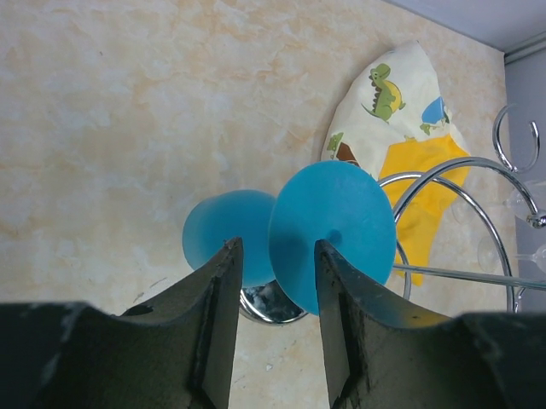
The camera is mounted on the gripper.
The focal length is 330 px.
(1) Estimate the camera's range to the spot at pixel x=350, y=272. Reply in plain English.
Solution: The depth of the spot at pixel x=350, y=272 is 0.103 metres.
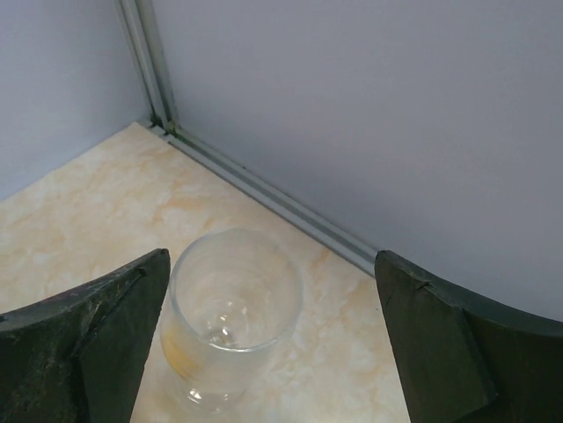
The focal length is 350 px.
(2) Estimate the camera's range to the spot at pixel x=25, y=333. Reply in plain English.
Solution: The depth of the spot at pixel x=25, y=333 is 0.067 metres.
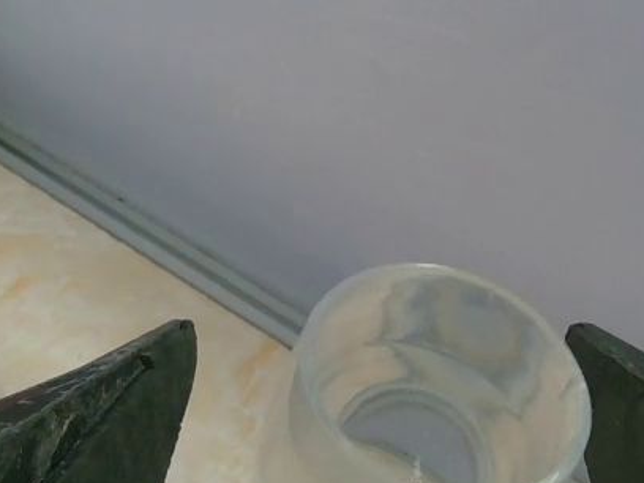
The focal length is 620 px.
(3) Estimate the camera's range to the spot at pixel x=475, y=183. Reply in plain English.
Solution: The depth of the spot at pixel x=475, y=183 is 0.301 metres.
